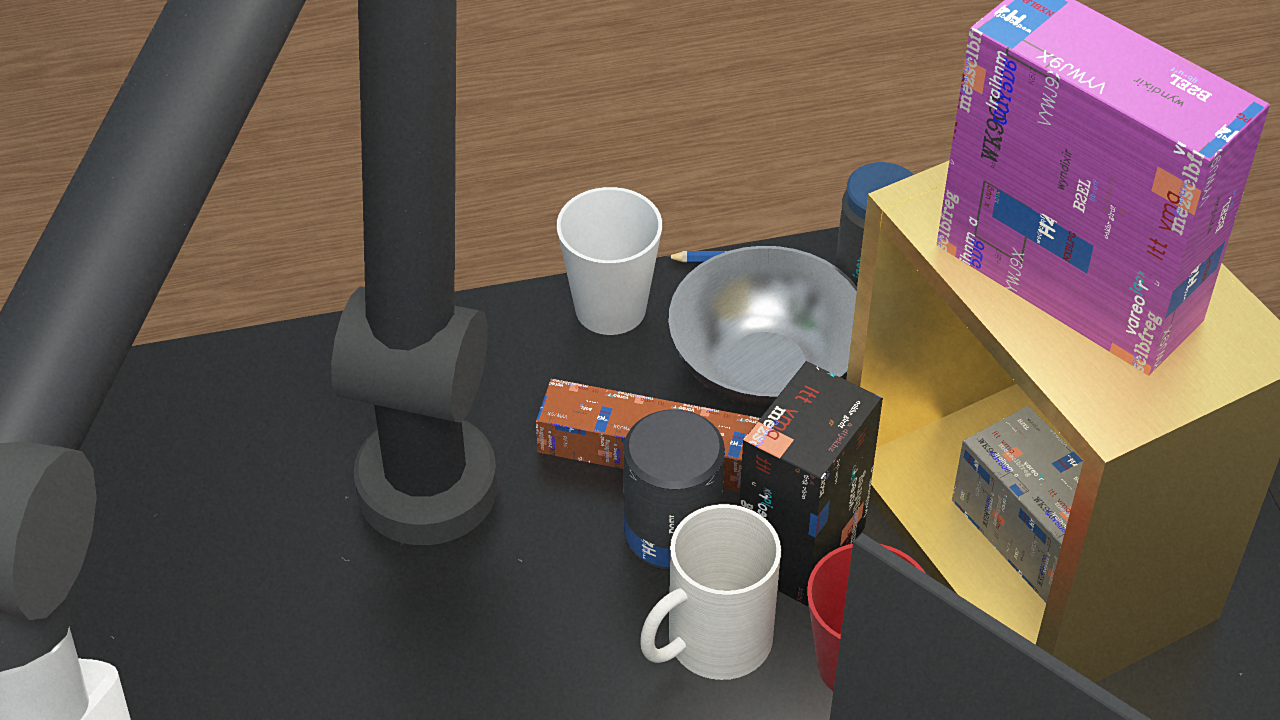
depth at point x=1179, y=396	1.3 metres
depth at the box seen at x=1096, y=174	1.3 metres
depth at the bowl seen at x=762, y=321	1.8 metres
